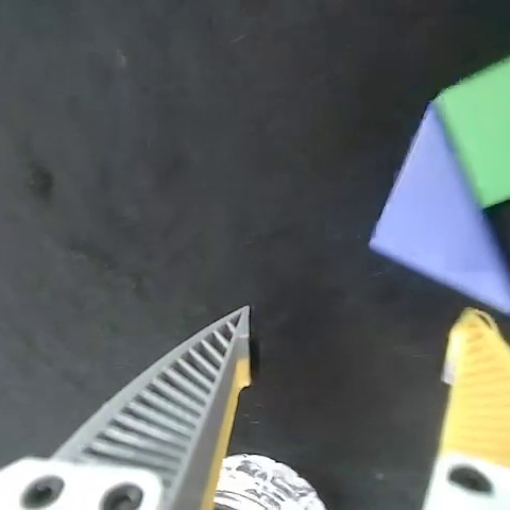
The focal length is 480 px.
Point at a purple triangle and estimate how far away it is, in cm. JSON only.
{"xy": [434, 228], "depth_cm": 14.8}
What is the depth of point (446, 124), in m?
0.140
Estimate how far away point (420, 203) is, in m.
0.148
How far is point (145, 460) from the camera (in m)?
0.080
